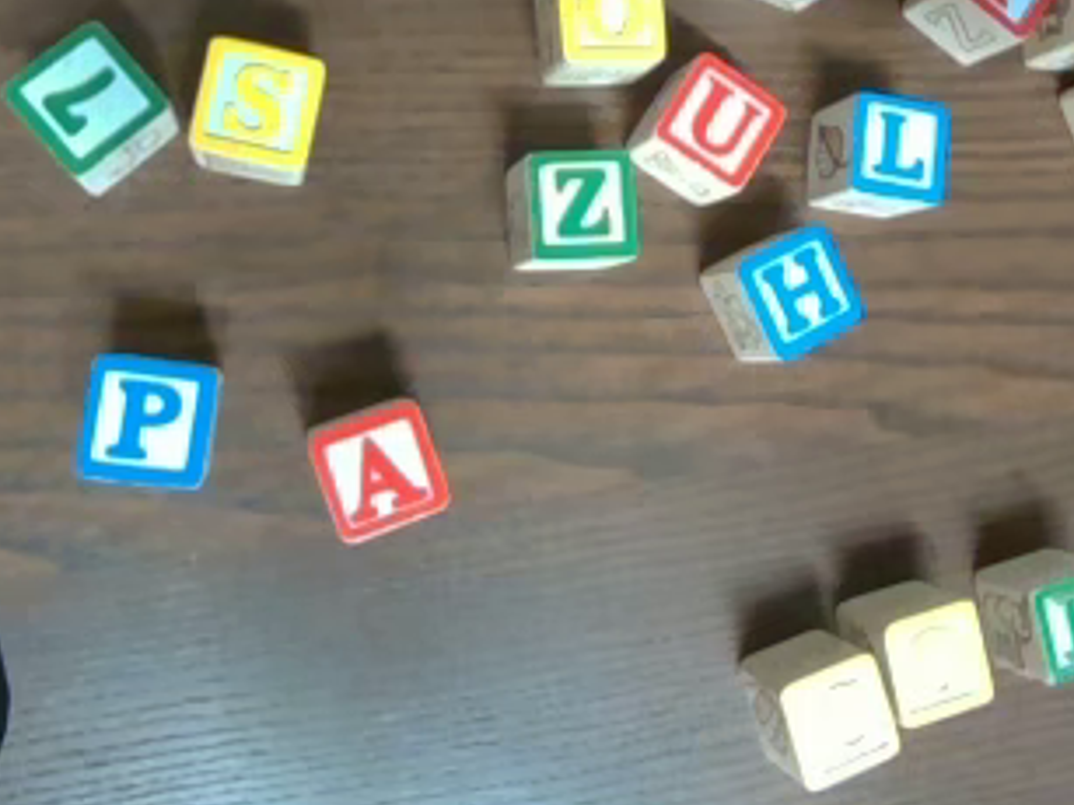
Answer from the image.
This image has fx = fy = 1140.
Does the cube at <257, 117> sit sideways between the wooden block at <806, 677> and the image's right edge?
No
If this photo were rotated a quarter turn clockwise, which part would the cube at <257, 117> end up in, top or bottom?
Top
